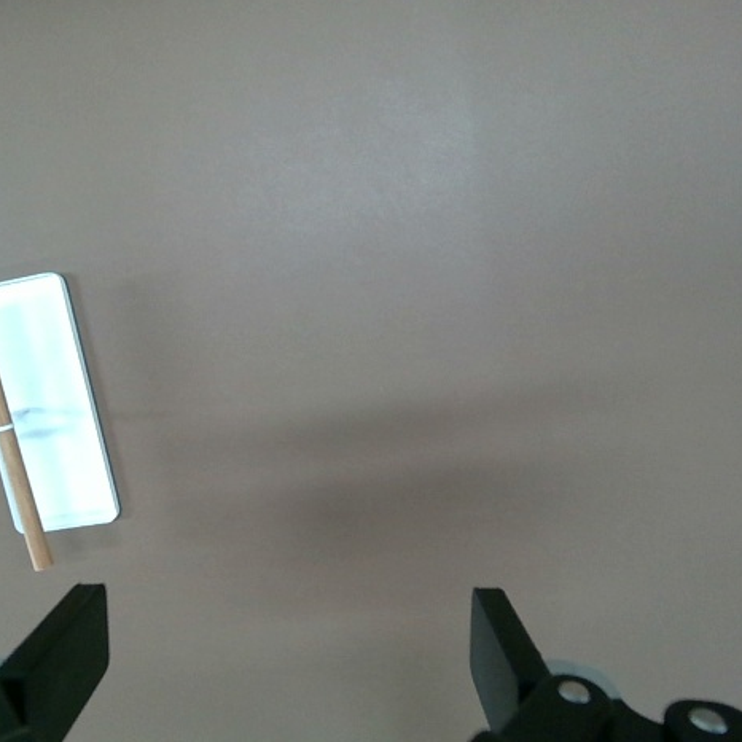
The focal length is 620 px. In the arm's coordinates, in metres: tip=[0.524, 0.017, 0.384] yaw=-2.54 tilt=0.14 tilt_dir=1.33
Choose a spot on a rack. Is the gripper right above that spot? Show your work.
Rack: at (0, 424)
Where the gripper would land: (366, 356)
Error right in the picture ~ -0.280 m
Error up in the picture ~ -0.036 m
Picture right, in the arm's axes = (cos(yaw), sin(yaw)) = (cos(-2.54), sin(-2.54)) = (-0.824, -0.566)
Picture up, in the arm's axes = (-sin(yaw), cos(yaw)) = (0.566, -0.824)
Move = error right * picture right + error up * picture up = -0.280 * (-0.824, -0.566) + (-0.036) * (0.566, -0.824) = (0.210, 0.188) m
Goal = tip + move = (0.524, 0.017) + (0.210, 0.188) = (0.734, 0.205) m
Length of the move = sqrt(0.210**2 + 0.188**2) = 0.282 m
Lined up (within 0.02 m)? 0.282 >= 0.02, so no
